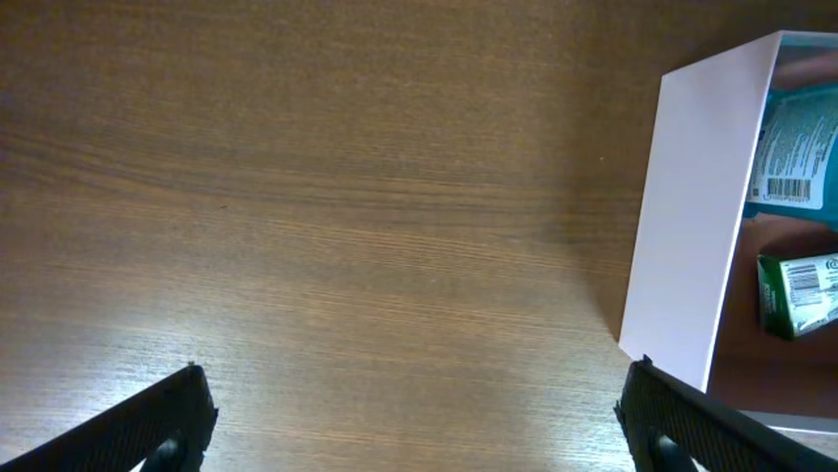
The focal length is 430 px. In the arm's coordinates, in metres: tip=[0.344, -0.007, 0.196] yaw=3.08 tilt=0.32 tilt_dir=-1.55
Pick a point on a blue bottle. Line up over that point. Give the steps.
Blue bottle: pixel (792, 188)
Where the gripper would land: (427, 245)
Error right in the image ≈ 0.181 m
Error up in the image ≈ 0.044 m
Image right, in the arm's axes = (cos(yaw), sin(yaw)) = (cos(3.08), sin(3.08)) = (-0.998, 0.062)
Image up, in the arm's axes = (-sin(yaw), cos(yaw)) = (-0.062, -0.998)
Move = error right × image right + error up × image up = 0.181 × (-0.998, 0.062) + 0.044 × (-0.062, -0.998) = (-0.183, -0.033) m
New position = tip + move = (0.344, -0.007) + (-0.183, -0.033) = (0.161, -0.040) m
Distance to move = √((-0.183)² + (-0.033)²) = 0.186 m
Already lined up (within 0.02 m)? 0.186 ≥ 0.02, so no
